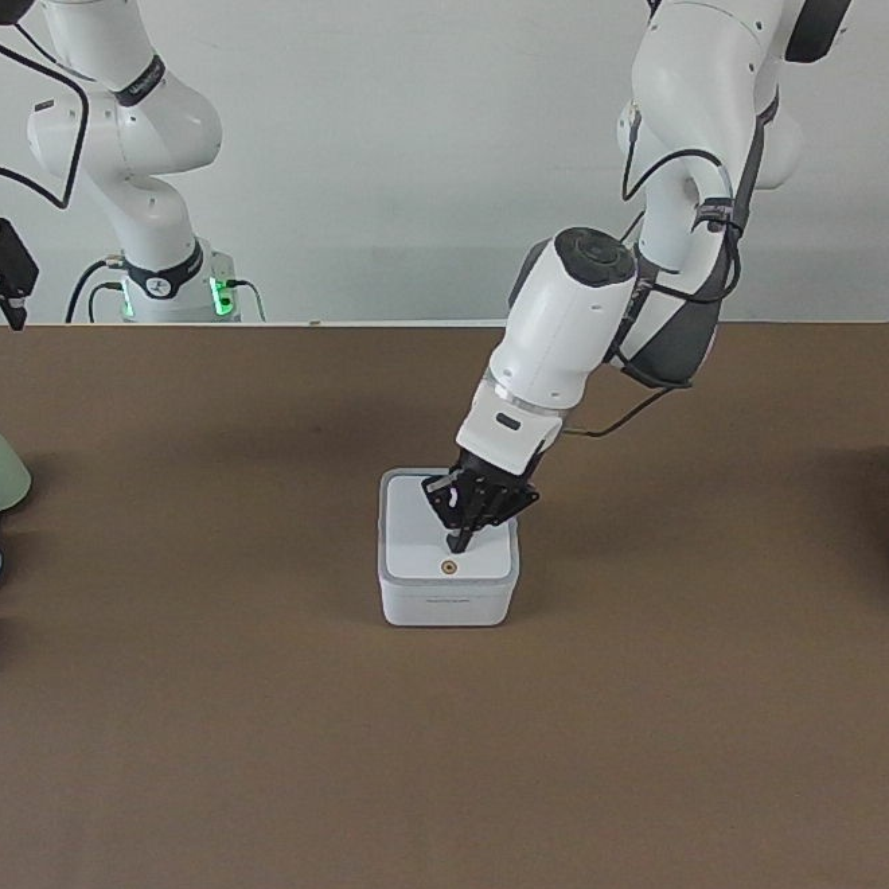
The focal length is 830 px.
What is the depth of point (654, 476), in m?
1.086
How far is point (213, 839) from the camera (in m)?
0.813
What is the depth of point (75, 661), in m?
0.919
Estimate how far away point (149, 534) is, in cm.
101.9
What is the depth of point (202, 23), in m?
1.487
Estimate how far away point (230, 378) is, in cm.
117.3
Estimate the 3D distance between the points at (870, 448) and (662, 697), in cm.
49.2
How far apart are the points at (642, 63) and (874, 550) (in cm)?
64.9
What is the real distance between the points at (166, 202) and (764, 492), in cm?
93.2
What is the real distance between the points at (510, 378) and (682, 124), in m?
0.287
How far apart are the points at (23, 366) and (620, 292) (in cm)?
89.6
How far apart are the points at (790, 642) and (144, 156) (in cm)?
102.7
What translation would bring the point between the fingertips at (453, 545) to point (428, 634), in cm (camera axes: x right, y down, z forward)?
-2.7, 10.6, 6.1
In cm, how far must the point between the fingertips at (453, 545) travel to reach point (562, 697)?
20.8
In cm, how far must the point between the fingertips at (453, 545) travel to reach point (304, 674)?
22.2
